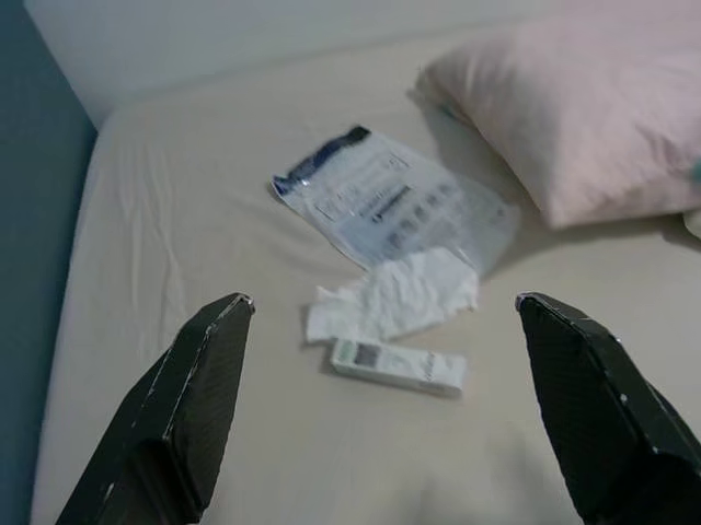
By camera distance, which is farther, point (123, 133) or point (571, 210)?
point (123, 133)

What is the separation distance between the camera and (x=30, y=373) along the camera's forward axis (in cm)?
49.9

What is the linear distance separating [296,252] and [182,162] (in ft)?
0.986

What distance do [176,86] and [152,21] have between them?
117 mm

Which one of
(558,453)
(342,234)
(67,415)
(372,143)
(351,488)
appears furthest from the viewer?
(372,143)

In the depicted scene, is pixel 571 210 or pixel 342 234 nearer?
pixel 571 210

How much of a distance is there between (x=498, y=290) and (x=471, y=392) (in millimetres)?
124

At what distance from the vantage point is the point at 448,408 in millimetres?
435

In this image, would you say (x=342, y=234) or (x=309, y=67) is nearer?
(x=342, y=234)

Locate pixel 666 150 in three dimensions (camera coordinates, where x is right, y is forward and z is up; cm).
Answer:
(29.7, 42.9, 10.5)

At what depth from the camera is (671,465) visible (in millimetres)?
65

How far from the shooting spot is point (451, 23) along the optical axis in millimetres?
904

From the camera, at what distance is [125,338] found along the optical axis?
537 mm

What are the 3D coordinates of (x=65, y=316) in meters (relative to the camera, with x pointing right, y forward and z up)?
(-0.360, 0.561, -0.069)

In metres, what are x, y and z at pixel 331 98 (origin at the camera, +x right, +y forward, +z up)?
(-0.041, 0.795, 0.285)

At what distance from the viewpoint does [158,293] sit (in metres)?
0.577

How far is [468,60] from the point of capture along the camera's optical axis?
0.612 metres

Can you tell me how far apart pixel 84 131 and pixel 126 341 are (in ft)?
1.534

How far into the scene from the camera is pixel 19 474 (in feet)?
1.457

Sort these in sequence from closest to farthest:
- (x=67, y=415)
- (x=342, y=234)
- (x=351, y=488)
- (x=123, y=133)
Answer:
(x=351, y=488) → (x=67, y=415) → (x=342, y=234) → (x=123, y=133)

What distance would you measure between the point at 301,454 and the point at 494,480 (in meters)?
0.176

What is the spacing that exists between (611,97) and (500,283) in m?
0.218

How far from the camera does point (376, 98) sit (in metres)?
0.774
